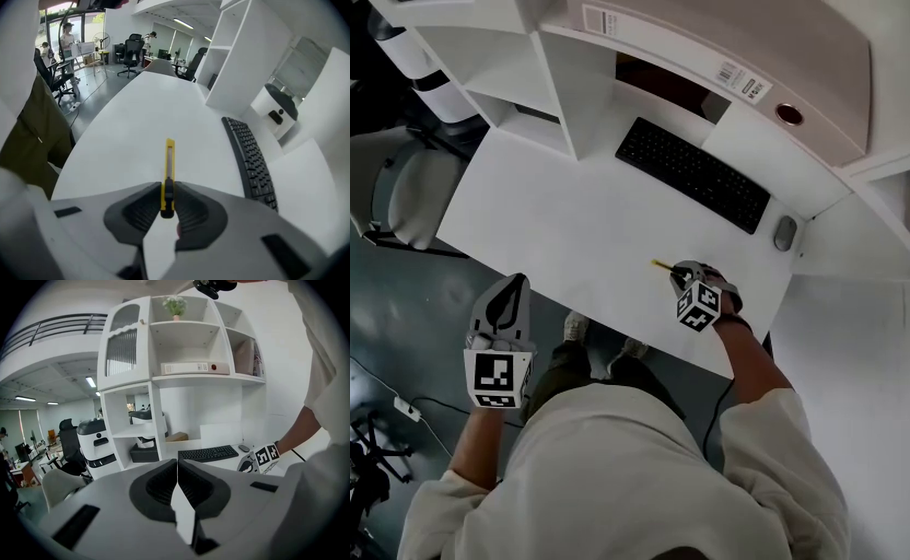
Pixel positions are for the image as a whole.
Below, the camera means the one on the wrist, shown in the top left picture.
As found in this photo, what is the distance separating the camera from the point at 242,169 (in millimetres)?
215

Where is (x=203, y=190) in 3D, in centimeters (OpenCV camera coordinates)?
(2.7, 4.8, 8.1)

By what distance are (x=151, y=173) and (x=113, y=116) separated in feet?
0.605

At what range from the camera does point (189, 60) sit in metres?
4.568

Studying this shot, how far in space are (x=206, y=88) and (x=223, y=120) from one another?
0.985 feet

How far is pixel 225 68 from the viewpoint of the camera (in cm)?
26.5

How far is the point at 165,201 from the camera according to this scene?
4.10 inches

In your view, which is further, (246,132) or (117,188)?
(246,132)

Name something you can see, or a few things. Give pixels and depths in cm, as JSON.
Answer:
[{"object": "slim yellow plastic utility knife", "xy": [169, 172], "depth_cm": 12.0}, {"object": "flat white table", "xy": [136, 118], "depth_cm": 23.5}]

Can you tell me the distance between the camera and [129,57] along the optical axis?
5.245ft

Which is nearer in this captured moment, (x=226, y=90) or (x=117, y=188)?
(x=117, y=188)

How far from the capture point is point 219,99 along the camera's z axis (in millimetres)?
366

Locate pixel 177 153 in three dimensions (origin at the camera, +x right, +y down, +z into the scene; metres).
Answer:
(0.006, 0.031, 0.205)

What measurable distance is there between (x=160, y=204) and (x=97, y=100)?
6.188ft

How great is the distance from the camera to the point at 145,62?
252.7cm

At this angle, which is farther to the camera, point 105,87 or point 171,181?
point 105,87

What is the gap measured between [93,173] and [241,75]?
53.6 cm

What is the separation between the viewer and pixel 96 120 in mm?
193
